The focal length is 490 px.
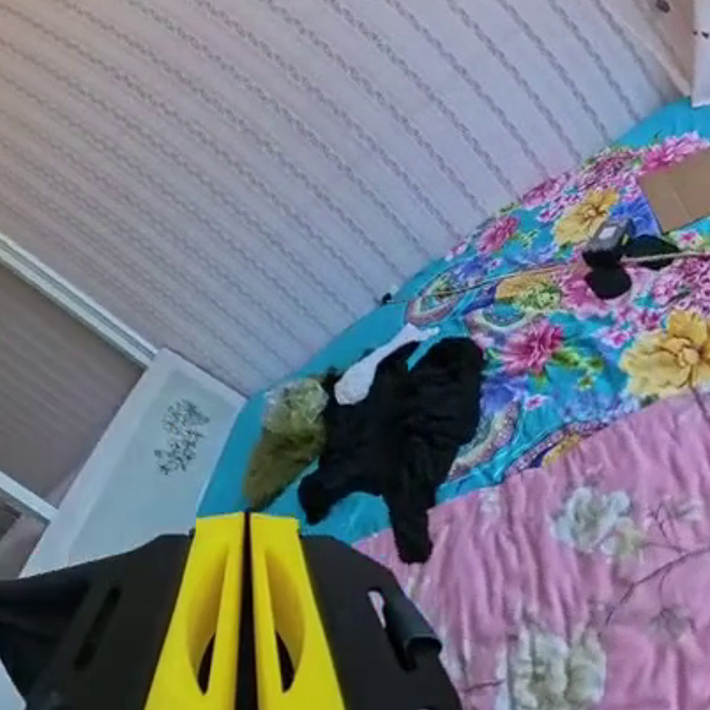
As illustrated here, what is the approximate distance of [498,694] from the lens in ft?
2.02

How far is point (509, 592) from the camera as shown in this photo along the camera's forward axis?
73.8 cm

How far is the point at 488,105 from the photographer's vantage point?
1673 mm

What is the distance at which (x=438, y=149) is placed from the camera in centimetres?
178.1

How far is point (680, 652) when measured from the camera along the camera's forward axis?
49.3 centimetres

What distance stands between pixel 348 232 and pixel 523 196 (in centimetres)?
66.9

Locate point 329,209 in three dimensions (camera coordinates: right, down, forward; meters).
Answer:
(-0.082, -0.565, 1.944)

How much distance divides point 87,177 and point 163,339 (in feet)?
2.80

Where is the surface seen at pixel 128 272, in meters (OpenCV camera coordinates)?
(-0.994, -0.417, 2.126)

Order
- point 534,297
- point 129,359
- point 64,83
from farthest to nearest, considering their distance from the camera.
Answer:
point 129,359 → point 64,83 → point 534,297

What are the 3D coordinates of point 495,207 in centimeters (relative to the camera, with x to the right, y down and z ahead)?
(53.1, -56.6, 188.0)

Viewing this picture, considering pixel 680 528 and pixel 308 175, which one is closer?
pixel 680 528

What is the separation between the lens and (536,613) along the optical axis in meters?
0.68

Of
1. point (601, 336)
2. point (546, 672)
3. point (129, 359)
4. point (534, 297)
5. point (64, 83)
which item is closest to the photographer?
point (546, 672)

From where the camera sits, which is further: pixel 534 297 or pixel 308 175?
pixel 308 175

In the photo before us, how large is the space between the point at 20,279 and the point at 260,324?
45.52 inches

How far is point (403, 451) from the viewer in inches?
47.68

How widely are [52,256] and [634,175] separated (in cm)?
229.5

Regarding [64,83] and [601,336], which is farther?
[64,83]

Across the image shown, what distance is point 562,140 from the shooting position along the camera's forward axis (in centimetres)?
169.7

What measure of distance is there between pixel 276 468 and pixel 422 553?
782 millimetres

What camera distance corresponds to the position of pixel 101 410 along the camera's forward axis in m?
1.97

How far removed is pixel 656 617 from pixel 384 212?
1658 millimetres
